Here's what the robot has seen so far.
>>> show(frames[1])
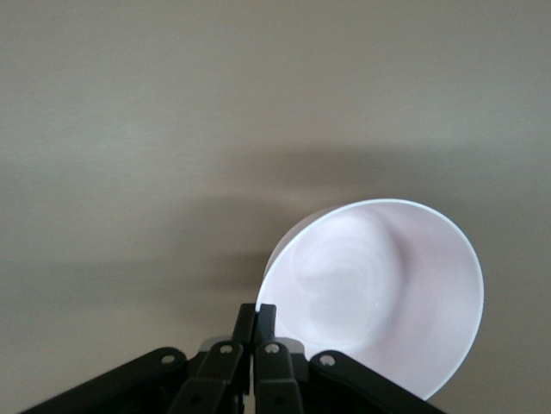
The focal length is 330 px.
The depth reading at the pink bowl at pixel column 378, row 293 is 22.6 cm.
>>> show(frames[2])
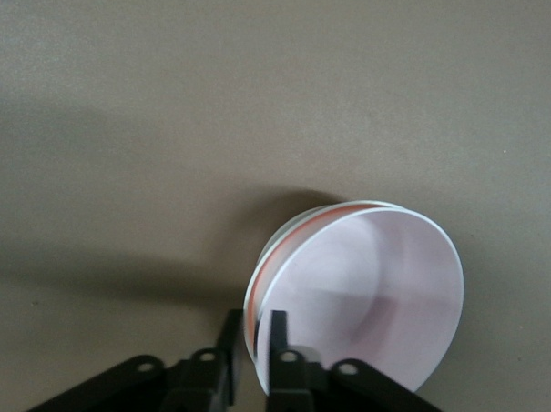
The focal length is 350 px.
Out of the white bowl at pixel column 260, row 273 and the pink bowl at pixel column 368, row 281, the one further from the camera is the pink bowl.
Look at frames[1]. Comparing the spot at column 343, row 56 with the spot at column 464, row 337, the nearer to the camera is the spot at column 464, row 337.
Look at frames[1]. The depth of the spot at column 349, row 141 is 25.4 cm.
